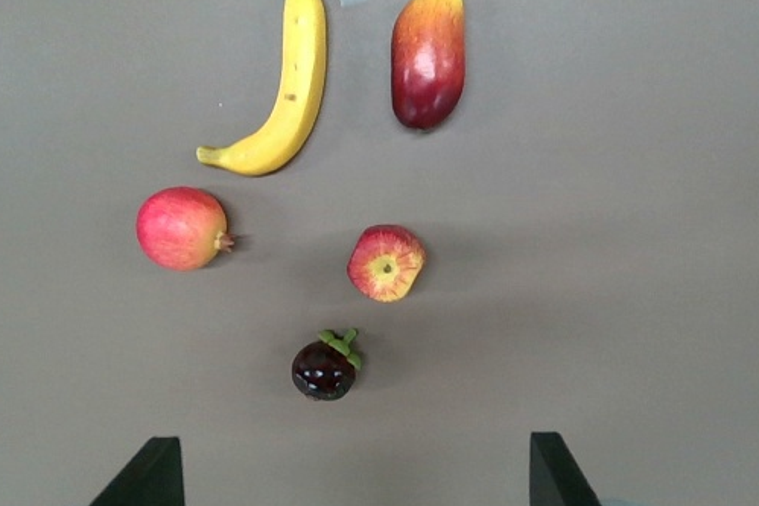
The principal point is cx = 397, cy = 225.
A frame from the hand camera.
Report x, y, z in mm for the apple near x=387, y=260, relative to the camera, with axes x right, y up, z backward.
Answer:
(-9, -31, -518)
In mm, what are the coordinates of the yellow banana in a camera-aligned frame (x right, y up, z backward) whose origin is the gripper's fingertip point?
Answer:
(-113, 126, -365)
